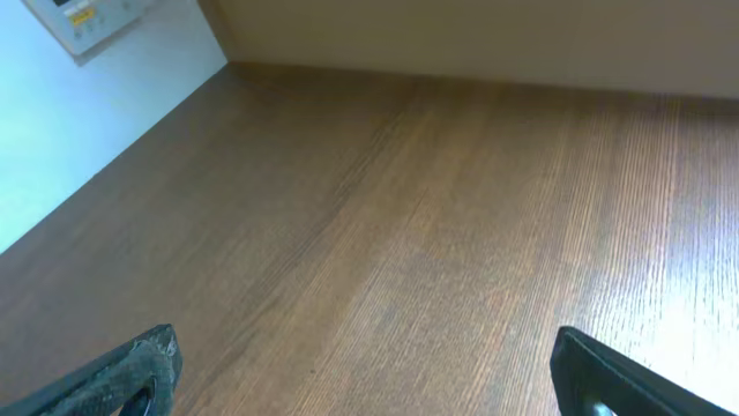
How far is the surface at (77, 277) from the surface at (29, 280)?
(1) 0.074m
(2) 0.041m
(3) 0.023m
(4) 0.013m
1
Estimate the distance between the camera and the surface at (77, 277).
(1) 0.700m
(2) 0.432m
2
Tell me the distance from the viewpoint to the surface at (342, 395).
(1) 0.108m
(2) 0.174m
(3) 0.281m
3
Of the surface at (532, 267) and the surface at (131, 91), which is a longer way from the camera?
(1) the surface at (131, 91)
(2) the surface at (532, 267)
1
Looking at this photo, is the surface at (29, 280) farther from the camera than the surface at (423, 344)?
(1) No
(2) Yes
2
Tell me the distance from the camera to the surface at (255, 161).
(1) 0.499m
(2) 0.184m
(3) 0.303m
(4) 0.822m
1
